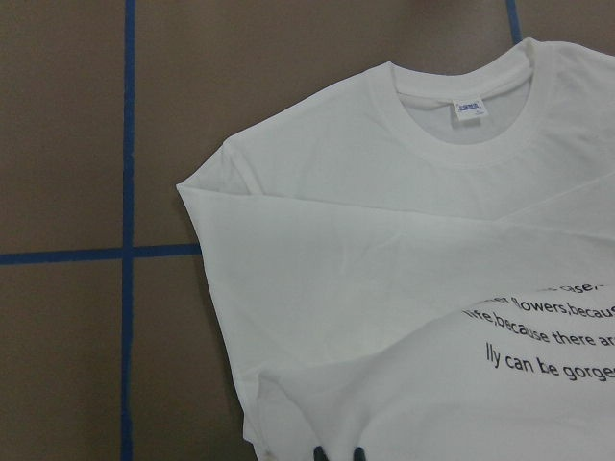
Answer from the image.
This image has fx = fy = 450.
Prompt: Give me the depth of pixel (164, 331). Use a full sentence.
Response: Pixel (164, 331) appears at a camera distance of 402 mm.

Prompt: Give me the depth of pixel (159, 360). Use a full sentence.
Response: Pixel (159, 360) appears at a camera distance of 398 mm.

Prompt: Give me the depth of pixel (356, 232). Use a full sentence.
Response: Pixel (356, 232) appears at a camera distance of 422 mm.

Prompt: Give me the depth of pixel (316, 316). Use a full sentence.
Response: Pixel (316, 316) appears at a camera distance of 406 mm.

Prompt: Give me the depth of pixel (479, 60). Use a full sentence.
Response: Pixel (479, 60) appears at a camera distance of 464 mm.

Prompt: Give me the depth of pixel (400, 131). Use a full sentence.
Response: Pixel (400, 131) appears at a camera distance of 444 mm.

